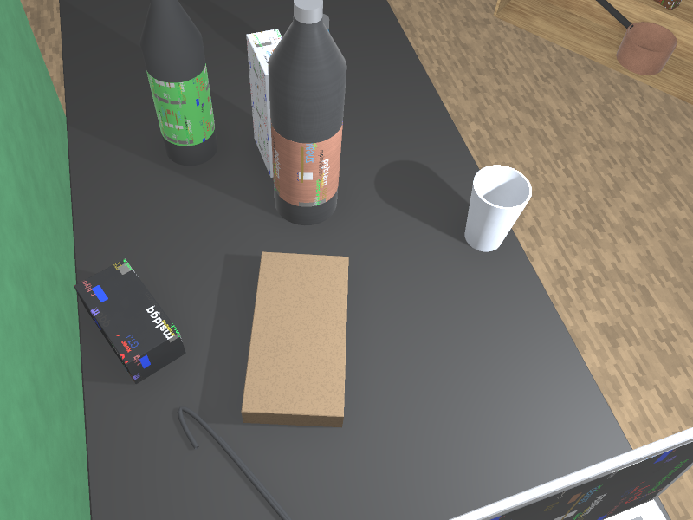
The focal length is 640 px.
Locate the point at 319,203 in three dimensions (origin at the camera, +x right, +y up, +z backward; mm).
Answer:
(-36, 75, -842)

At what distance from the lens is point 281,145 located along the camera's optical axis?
76.6 centimetres

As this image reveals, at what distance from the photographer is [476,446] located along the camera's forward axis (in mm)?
709

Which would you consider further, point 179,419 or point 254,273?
point 254,273

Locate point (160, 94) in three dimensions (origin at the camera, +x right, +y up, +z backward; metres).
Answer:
(-0.240, 0.213, -0.824)

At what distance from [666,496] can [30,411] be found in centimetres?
127.8

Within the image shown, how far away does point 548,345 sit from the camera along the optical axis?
789 millimetres

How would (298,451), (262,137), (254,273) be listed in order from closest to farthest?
1. (298,451)
2. (254,273)
3. (262,137)

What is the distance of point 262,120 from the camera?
86.8 centimetres

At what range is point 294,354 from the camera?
72.4 cm

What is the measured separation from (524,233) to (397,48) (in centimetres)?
83.1

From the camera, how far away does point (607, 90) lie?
2156 millimetres

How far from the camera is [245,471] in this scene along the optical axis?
0.67m

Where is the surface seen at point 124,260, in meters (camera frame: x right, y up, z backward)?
(-0.266, -0.001, -0.761)

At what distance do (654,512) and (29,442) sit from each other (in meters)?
0.88

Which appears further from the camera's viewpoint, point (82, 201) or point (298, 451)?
point (82, 201)

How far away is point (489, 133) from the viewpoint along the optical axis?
6.555 ft

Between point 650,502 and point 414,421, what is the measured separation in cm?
25.9

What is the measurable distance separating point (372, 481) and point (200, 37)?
0.57 metres

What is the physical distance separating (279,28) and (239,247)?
0.48 metres

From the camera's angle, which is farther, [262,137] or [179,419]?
[262,137]

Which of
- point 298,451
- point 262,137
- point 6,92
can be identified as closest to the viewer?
point 298,451

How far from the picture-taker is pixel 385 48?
3.647ft
